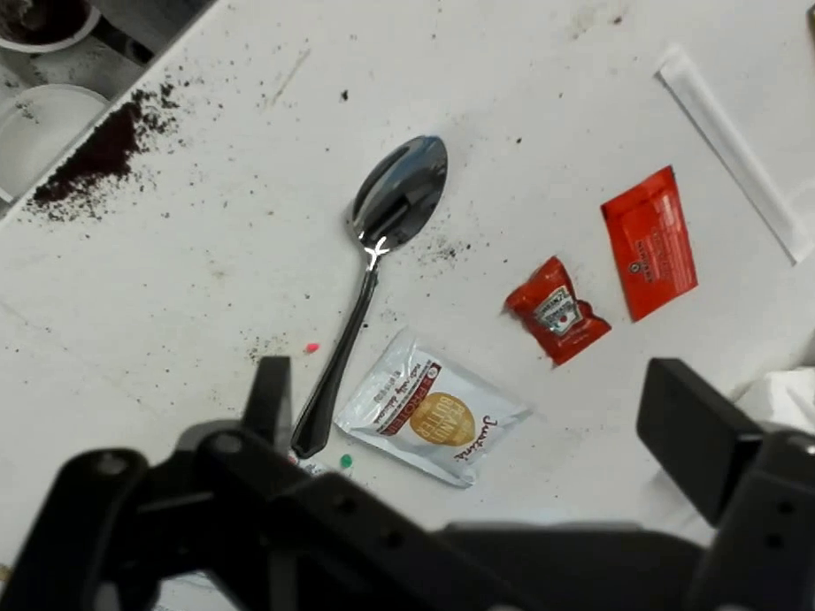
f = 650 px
the peanut butter packet at <435, 408> depth from viewpoint:
37.7 cm
the metal spoon at <398, 195> depth:
31.2 cm
the peanut butter packet at <435, 408>_width:
6.7 cm
distance between the peanut butter packet at <435, 408> and the metal spoon at <398, 195>:
13.2 cm
